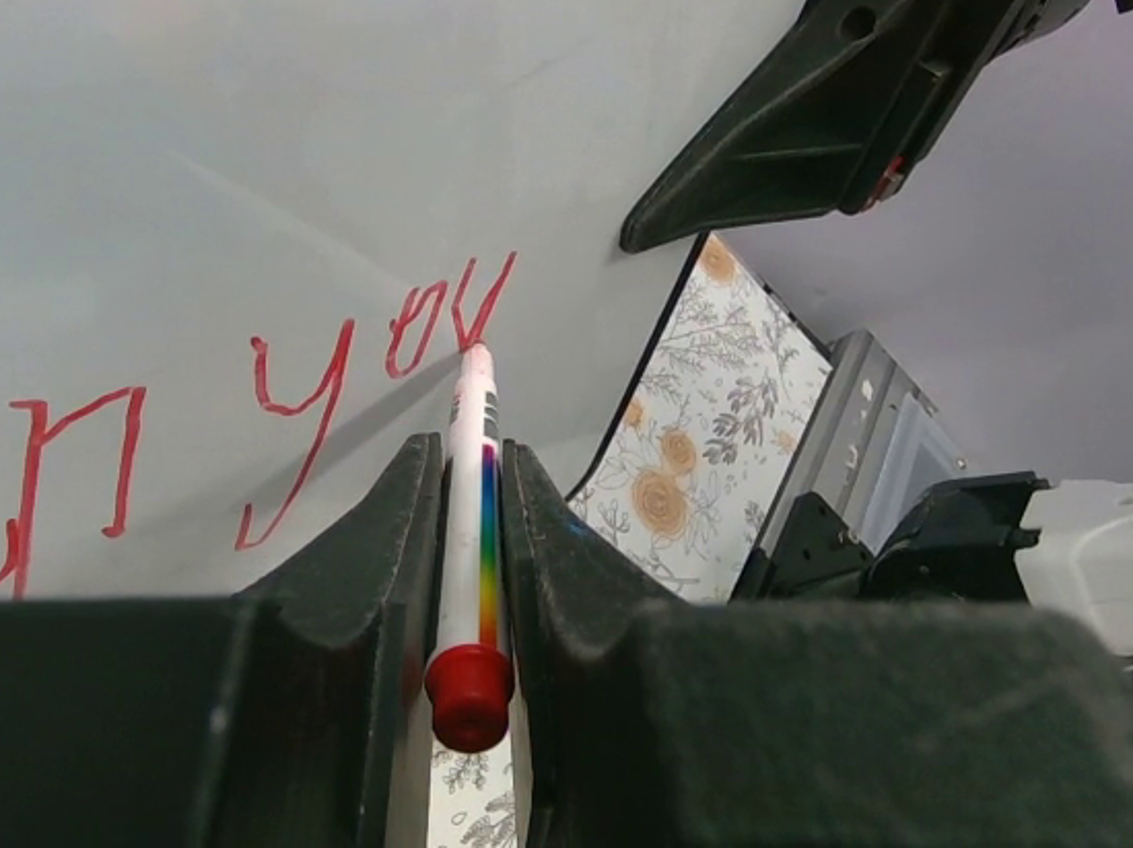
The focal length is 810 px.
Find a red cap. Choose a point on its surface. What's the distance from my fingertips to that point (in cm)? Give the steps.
Where the fingertips would meet: pixel (472, 459), depth ≈ 14.9 cm
Red cap: pixel (470, 678), depth ≈ 8.8 cm
Forward = object depth - fingertip depth = 8.8 - 14.9 = -6.1 cm
Right of the fingertips ≈ 0.0 cm
Down from the fingertips ≈ 1.6 cm
Straight-line distance = √(forward² + right² + down²) = √((-6.1)² + 0.0² + 1.6²) = 6.3 cm
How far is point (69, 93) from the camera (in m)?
0.105
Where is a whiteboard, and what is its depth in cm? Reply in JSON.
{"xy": [192, 126], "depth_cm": 11.8}
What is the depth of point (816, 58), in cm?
21.6
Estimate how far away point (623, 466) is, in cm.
44.9
